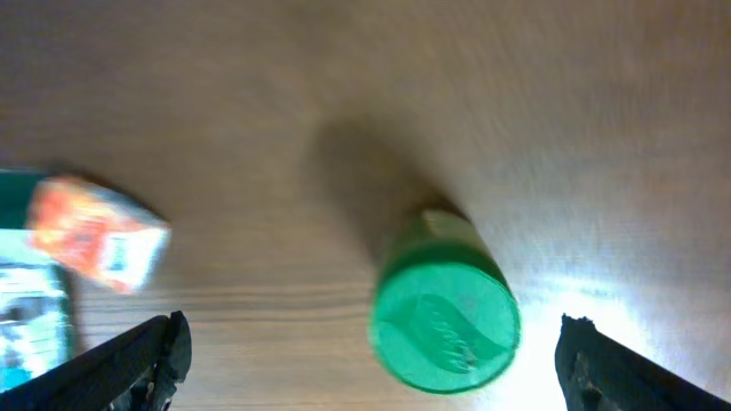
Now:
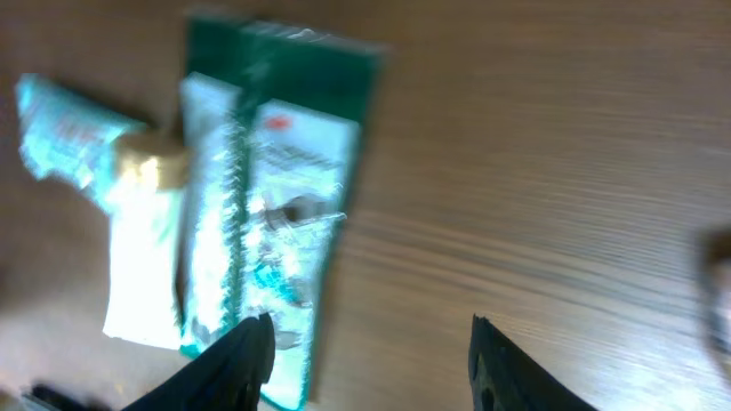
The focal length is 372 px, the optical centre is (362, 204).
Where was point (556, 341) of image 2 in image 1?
[259, 352]
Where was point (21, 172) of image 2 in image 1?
out of view
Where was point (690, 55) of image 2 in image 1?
[240, 139]
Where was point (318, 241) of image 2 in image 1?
[56, 329]
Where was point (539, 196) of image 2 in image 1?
[201, 248]
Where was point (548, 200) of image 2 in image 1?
[208, 249]
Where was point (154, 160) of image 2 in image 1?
out of view
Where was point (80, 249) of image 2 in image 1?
out of view
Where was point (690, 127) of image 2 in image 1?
[261, 181]
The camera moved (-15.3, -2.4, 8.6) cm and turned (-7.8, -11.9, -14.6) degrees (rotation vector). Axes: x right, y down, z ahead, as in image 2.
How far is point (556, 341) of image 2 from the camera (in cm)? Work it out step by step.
In image 1: (259, 352)
Lens distortion: small
Without the rotation = (259, 352) rotated by (7.8, 11.9, 14.6) degrees = (316, 273)
Parallax in x = 316 - 556 = -240 px
Pixels from centre = 316 - 362 = -46 px
Depth = (focal length * move right - pixels from centre * move ahead) / parallax = (372 * (-15.3) - (-46) * 8.6) / (-240) = (-5691.6 - (-395.6)) / (-240) = -5296 / (-240) = 22.1 cm
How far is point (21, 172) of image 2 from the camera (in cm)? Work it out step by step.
In image 1: out of view, so can't triangulate
Depth by eye ~ 39.0 cm
